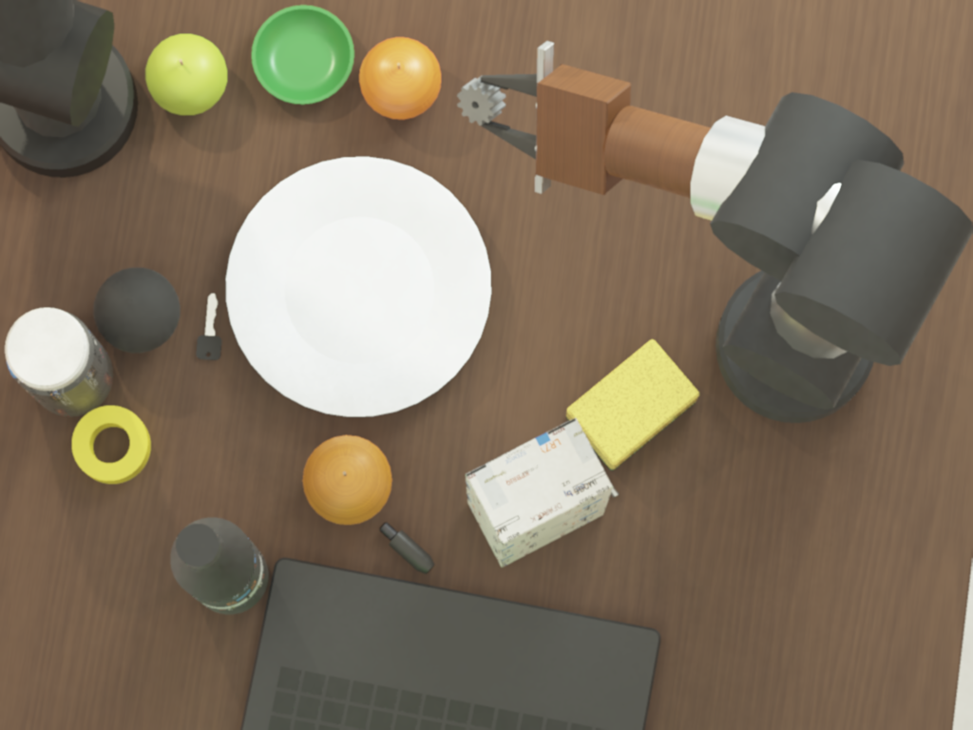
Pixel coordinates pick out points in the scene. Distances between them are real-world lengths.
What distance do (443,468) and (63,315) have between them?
1.063 ft

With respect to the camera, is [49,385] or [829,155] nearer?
[829,155]

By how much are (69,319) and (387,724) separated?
393mm

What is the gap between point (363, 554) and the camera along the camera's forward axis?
2.06 metres

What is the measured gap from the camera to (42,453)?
2.07 metres

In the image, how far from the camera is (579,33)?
2131mm

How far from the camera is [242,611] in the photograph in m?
2.05

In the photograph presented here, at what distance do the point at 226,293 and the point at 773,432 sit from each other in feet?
1.46

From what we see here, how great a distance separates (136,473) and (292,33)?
0.38 meters

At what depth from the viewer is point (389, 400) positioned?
6.760 ft

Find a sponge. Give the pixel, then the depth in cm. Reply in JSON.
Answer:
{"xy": [633, 404], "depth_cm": 204.3}

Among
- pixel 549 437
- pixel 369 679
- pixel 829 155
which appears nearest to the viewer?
pixel 829 155

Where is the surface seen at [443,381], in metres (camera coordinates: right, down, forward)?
(-0.034, 0.013, 2.060)

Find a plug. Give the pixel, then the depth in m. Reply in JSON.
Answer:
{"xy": [408, 548], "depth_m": 2.043}

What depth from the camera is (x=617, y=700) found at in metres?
2.03

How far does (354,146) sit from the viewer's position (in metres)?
2.12

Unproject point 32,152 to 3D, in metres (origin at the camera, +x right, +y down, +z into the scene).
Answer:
(-0.358, -0.168, 2.079)

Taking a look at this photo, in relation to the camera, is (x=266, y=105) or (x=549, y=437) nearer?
(x=549, y=437)

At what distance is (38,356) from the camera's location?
76.98 inches
